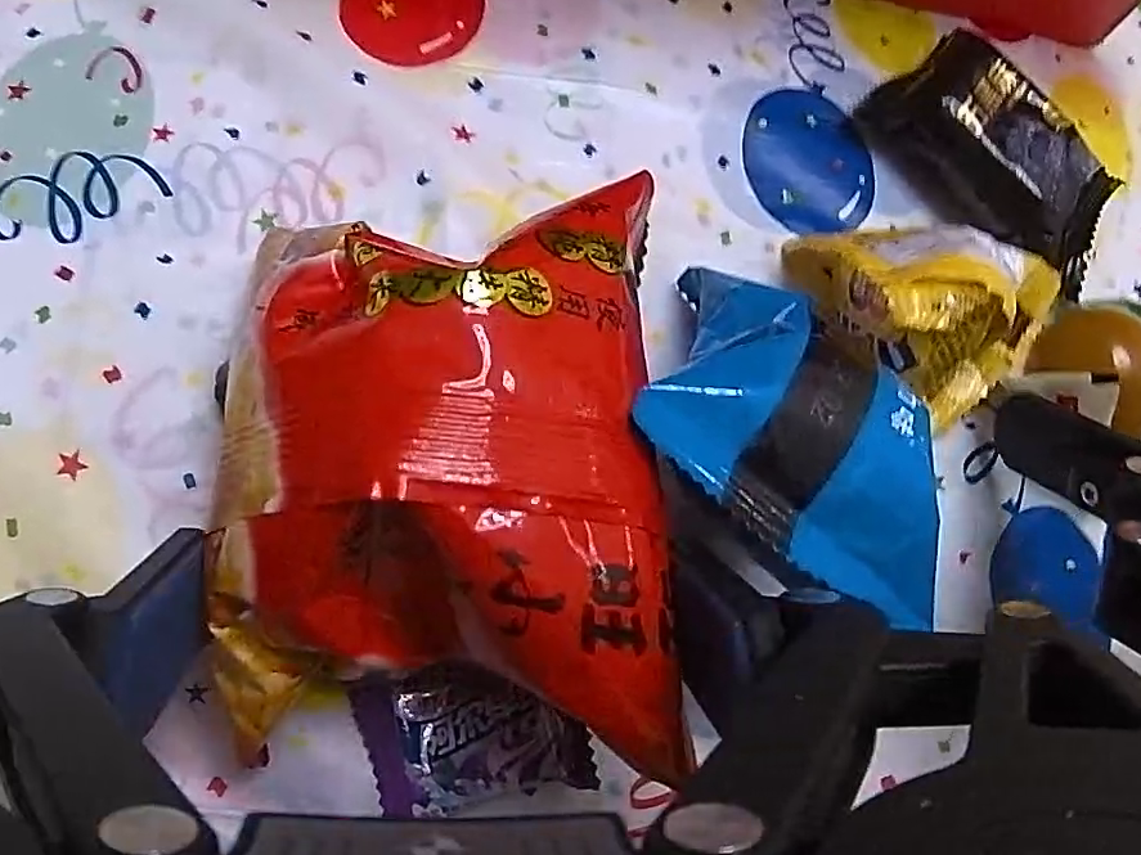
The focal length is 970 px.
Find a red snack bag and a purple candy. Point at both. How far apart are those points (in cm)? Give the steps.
Red snack bag: at (457, 451), depth: about 12.0 cm
Purple candy: at (470, 754), depth: about 16.4 cm
Gap in the image plane: about 6.3 cm
Depth gap = 16.4 - 12.0 = 4.4 cm
Total distance = sqrt(gap in the image plane^2 + depth gap^2) = sqrt(6.3^2 + 4.4^2) = 7.7 cm
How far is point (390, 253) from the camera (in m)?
0.14
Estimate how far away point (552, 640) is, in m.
0.12
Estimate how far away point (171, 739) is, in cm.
16.3
